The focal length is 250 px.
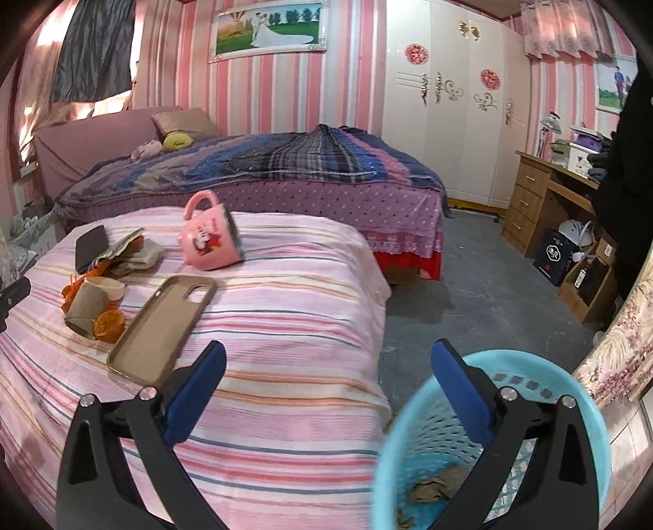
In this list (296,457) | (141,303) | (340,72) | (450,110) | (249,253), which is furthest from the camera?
(340,72)

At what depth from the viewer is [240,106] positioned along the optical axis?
89.13 inches

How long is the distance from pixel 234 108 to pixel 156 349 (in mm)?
2935

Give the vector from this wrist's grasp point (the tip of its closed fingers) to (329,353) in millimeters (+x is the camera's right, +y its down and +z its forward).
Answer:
(1, 36, 73)

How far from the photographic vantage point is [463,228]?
5.764ft

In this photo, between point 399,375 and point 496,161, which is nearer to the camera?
point 399,375

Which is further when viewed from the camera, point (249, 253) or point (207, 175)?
point (207, 175)

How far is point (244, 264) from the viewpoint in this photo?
308 mm

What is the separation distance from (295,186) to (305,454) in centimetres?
78.6

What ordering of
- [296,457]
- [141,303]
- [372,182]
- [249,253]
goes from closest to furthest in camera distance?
[296,457], [141,303], [249,253], [372,182]

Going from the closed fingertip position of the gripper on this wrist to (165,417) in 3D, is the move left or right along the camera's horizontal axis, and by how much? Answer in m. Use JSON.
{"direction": "left", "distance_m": 0.051}

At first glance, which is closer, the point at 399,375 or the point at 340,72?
the point at 399,375

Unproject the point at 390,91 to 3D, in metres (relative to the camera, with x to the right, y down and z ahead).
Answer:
(0.530, -1.470, 1.675)

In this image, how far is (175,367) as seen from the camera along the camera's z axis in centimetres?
17.6

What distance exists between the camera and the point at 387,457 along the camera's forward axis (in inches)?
4.72

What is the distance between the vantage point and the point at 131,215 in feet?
1.37

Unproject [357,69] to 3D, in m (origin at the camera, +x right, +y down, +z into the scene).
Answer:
(0.317, -2.091, 2.033)

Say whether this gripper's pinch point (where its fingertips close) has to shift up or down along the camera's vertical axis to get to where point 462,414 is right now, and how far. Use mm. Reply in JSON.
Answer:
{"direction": "down", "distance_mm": 18}

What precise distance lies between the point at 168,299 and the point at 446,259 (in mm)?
1407

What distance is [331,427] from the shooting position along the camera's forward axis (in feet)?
0.49

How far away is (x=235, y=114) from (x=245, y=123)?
0.542 feet

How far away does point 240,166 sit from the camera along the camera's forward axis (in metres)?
0.84

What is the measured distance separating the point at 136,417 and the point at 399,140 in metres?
2.28

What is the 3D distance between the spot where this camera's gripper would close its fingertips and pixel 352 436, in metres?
0.08

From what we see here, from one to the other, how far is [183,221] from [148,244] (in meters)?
0.09

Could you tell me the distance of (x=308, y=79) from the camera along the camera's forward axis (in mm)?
2113

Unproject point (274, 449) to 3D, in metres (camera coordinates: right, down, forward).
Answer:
(-0.035, 0.120, 0.131)
